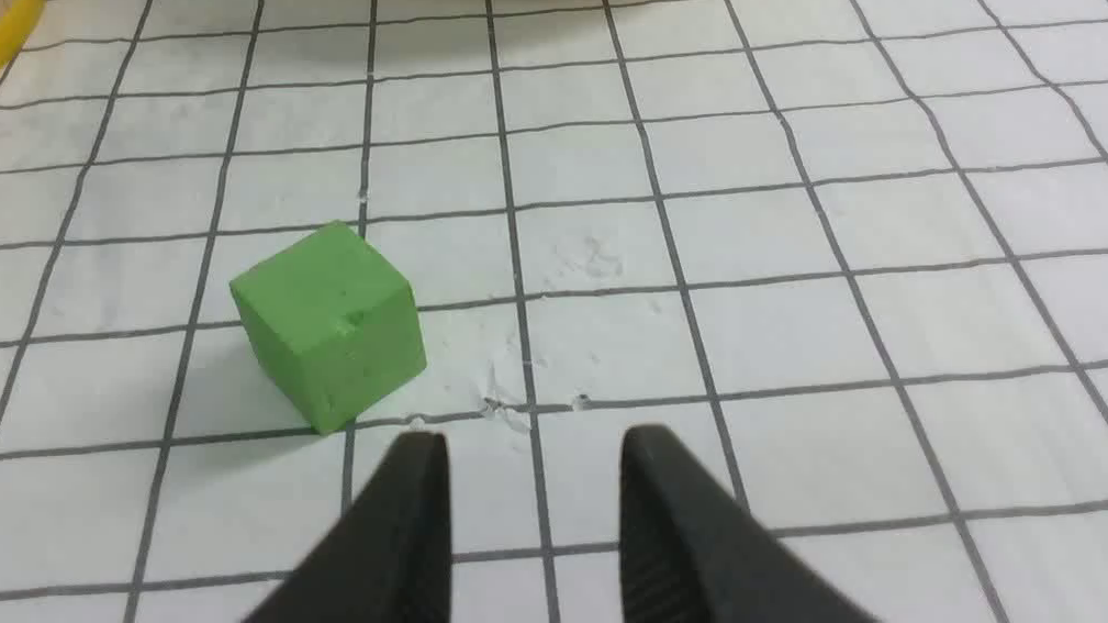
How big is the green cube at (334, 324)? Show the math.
Physical size ≈ 4.7 cm
Edges: (286, 248), (381, 397)
Size in the image = √((381 - 286)² + (397 - 248)²) = 177 px
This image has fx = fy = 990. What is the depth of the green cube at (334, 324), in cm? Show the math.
Distance from the camera = focal length · physical size / size in the image = 990 · 4.7 / 177 = 26.3 cm
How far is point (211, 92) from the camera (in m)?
0.379
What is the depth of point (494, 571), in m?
0.230
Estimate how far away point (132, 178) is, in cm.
34.4
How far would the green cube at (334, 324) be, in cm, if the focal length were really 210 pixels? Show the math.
Distance from the camera = focal length · physical size / size in the image = 210 · 4.7 / 177 = 5.6 cm
